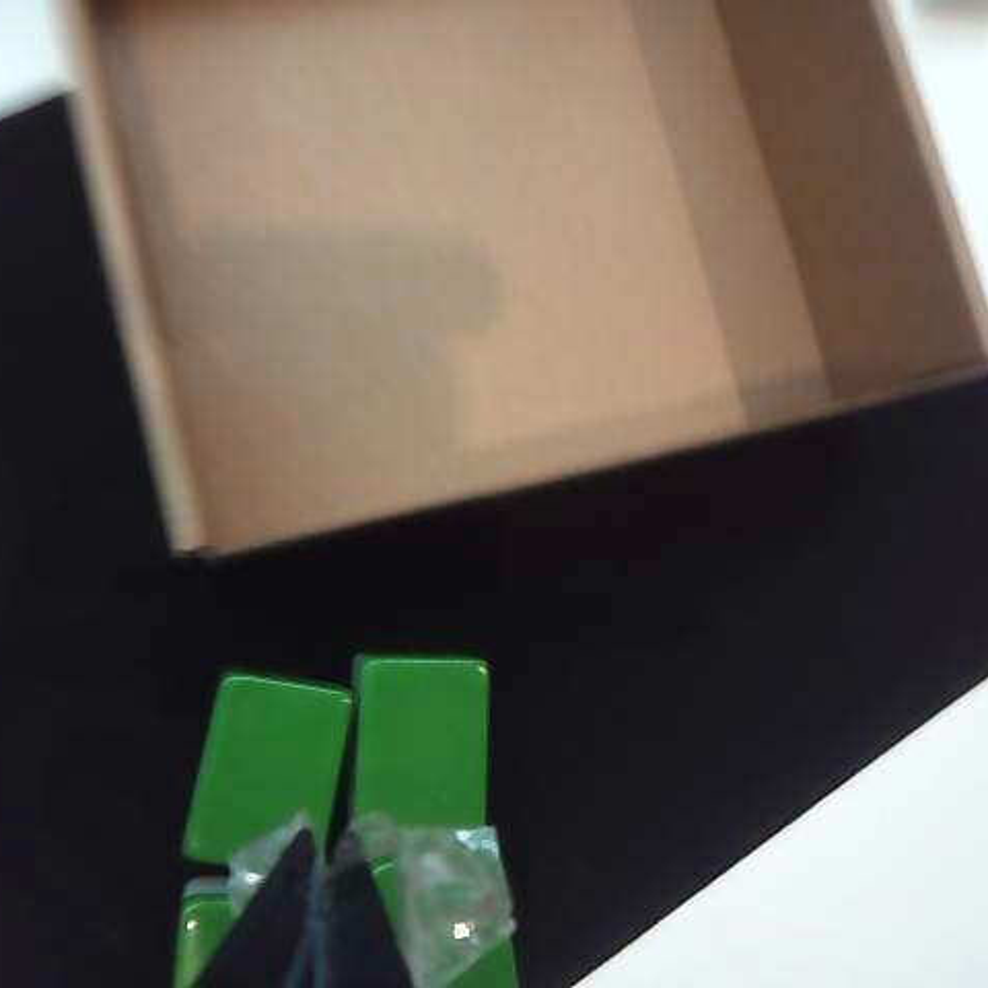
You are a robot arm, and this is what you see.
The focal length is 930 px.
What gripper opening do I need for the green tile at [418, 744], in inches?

Just about 1.3 inches.

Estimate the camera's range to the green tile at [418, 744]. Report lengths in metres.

It's roughly 0.229 metres from the lens.

